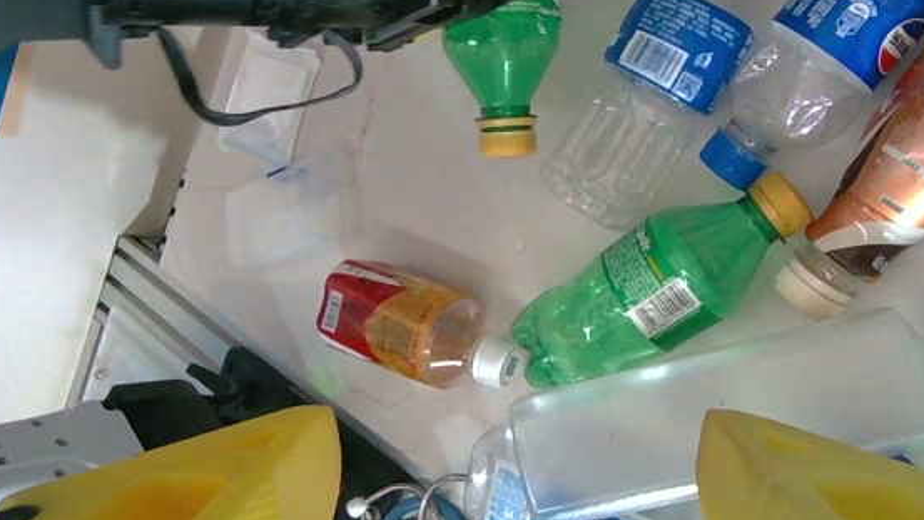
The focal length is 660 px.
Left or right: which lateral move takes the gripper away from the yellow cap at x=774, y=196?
left
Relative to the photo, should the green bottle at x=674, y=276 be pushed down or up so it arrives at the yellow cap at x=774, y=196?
up
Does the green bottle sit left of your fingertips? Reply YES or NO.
NO
